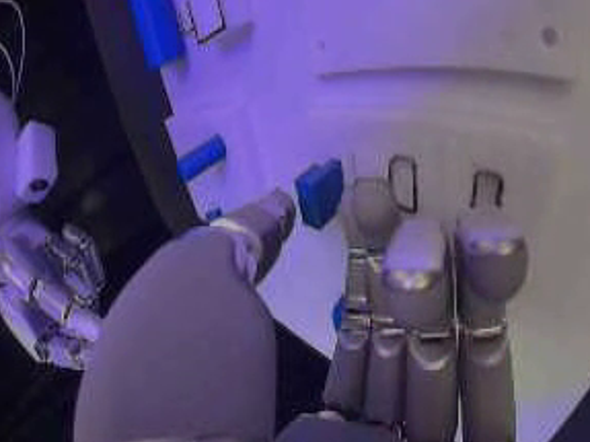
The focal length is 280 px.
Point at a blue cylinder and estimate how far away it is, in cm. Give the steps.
Pixel: (210, 153)
Edges: (180, 172), (223, 144)
Apparent size = √((223 - 180)² + (172 - 144)²) = 51 px
Actual size ≈ 3.7 cm
Depth = focal length × actual size / apparent size = 280 × 3.7 / 51 = 20.3 cm
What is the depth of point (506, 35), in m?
0.065
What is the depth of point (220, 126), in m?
0.197
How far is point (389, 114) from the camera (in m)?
0.113
